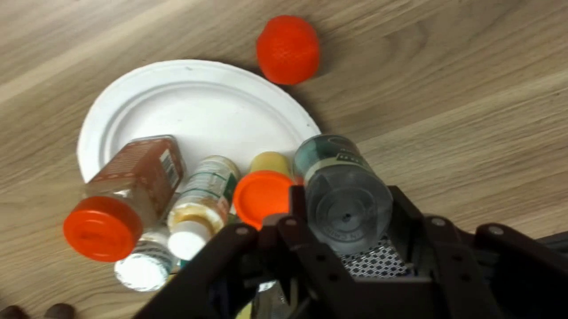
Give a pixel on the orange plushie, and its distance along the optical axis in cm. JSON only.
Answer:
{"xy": [289, 50], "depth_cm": 20.5}

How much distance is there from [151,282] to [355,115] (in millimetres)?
211

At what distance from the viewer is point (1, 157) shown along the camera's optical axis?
0.30m

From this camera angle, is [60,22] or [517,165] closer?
[60,22]

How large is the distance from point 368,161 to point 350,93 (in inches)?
2.60

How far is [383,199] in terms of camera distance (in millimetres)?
148

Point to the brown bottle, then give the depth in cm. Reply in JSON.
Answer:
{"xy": [133, 185], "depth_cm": 21.9}

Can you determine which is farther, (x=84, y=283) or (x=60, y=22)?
(x=84, y=283)

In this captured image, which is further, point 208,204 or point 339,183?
point 208,204

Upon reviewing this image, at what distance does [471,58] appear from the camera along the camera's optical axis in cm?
24.5

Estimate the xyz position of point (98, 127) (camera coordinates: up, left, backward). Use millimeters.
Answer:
(27, 152, -264)

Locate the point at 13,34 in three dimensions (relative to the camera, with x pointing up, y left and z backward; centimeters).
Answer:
(9.7, 20.7, -24.9)

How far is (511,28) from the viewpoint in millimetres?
234

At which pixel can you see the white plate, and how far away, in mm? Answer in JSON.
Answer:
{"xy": [218, 118], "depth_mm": 275}

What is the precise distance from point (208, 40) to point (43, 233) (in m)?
0.28

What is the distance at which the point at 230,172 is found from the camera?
0.28 meters

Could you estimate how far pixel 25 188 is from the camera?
12.63 inches

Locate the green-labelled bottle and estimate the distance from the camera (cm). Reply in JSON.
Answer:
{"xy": [344, 195], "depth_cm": 14.6}

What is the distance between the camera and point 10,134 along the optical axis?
0.29 meters

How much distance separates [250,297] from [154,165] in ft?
0.52

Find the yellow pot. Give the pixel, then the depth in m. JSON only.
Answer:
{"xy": [265, 191], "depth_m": 0.245}

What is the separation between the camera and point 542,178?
293 millimetres

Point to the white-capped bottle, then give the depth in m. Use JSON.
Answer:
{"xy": [202, 200], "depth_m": 0.234}
